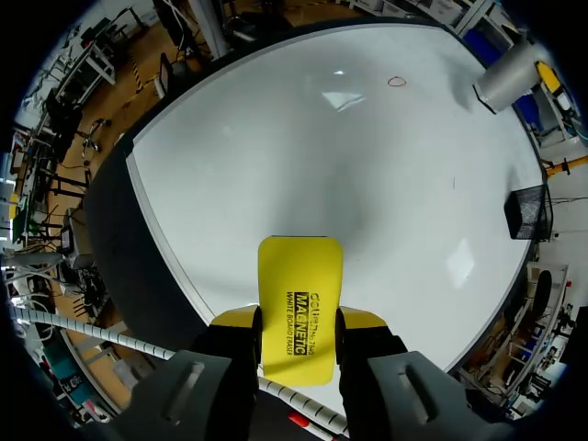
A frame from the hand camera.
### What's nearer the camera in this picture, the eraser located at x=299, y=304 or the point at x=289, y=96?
Pretty sure it's the eraser located at x=299, y=304.

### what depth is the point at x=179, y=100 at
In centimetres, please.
About 19.2 centimetres.

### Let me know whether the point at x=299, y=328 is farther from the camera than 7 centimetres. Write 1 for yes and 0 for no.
1

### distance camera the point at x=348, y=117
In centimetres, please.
About 19.1 centimetres from the camera.

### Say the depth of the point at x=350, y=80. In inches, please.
That's 7.6 inches.

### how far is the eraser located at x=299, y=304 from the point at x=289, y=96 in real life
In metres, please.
Approximately 0.215 metres.

